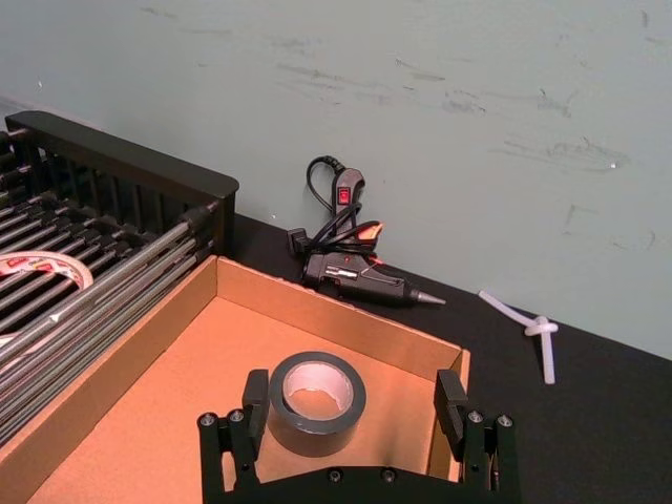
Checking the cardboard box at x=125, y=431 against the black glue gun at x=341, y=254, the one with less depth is the cardboard box.
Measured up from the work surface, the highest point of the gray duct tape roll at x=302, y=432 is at 3.2 cm.
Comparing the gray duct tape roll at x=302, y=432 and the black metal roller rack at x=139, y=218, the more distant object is the black metal roller rack.
